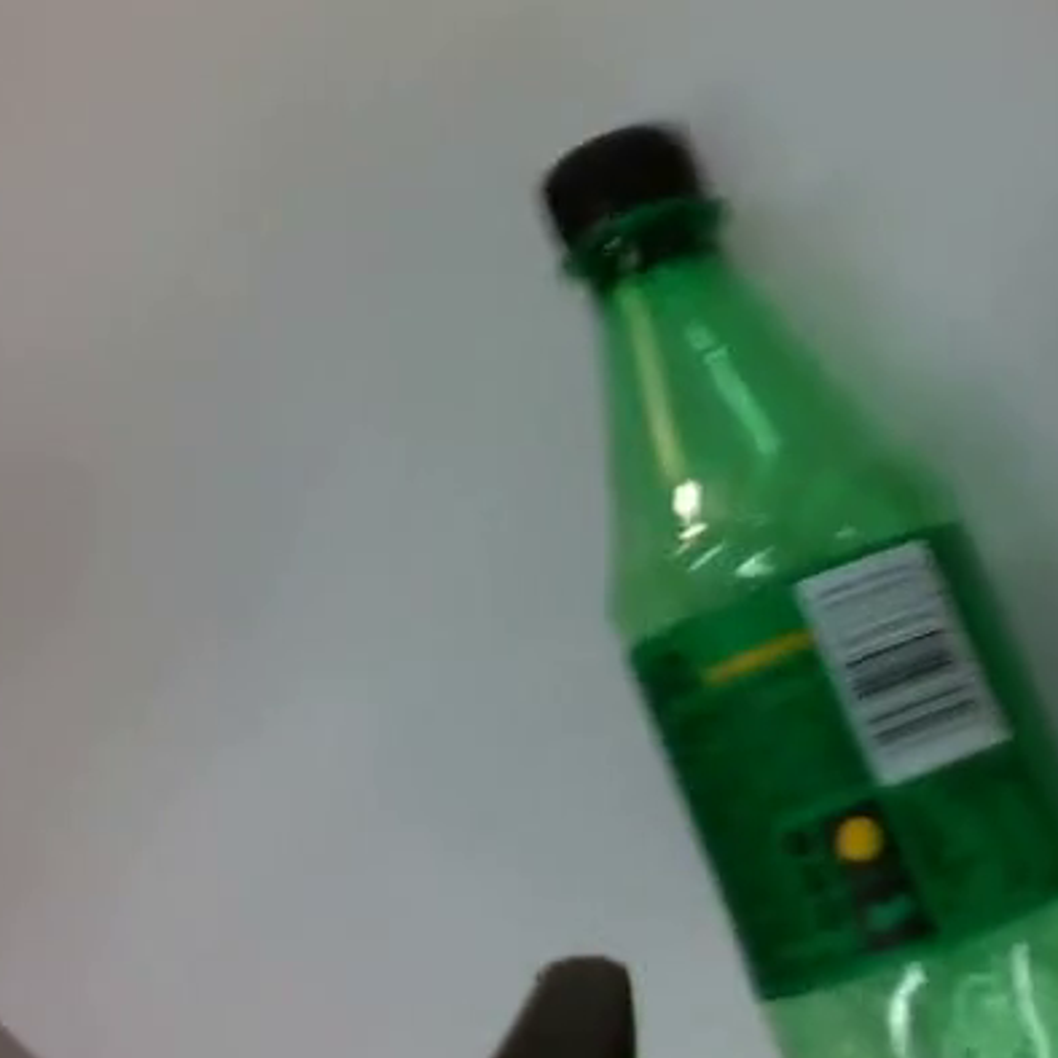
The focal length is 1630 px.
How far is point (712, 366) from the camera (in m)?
0.279
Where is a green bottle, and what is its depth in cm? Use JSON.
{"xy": [884, 801], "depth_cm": 24.3}
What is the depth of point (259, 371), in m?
0.333
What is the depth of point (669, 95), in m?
0.318
